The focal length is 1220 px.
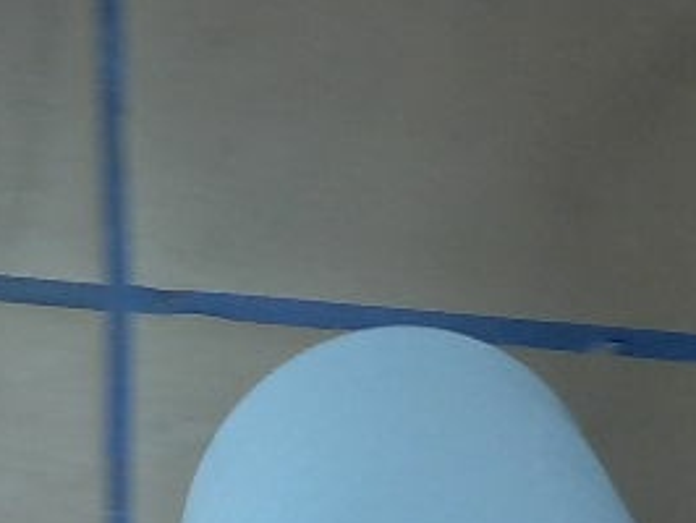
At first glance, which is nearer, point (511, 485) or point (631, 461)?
point (511, 485)

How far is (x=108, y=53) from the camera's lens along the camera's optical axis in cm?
43.9

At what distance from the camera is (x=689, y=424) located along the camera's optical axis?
0.416m

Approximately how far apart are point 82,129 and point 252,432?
291mm

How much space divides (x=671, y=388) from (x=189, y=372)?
0.570 ft

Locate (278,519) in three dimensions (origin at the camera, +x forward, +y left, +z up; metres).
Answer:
(0.153, 0.009, -0.033)

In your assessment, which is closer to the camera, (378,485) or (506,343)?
(378,485)

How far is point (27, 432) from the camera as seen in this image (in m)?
0.471

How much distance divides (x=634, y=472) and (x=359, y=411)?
28.1cm

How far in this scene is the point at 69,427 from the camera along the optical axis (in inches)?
18.39

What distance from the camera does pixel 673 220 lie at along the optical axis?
15.97 inches

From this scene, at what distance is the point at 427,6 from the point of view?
1.350ft

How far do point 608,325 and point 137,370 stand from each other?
6.86 inches

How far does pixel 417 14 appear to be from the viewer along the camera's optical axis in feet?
1.355

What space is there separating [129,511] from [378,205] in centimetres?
15.5

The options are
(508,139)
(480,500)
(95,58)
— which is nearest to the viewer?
(480,500)

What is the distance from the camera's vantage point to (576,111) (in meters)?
0.407

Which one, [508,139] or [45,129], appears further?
[45,129]

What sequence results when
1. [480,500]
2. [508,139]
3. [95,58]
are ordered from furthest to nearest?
[95,58], [508,139], [480,500]

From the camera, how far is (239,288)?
44.3 centimetres

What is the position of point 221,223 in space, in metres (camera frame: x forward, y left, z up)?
(0.440, 0.046, 0.014)

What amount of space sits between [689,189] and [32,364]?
250 mm

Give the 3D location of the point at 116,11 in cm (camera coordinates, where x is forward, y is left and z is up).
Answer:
(43.5, 8.2, 8.9)
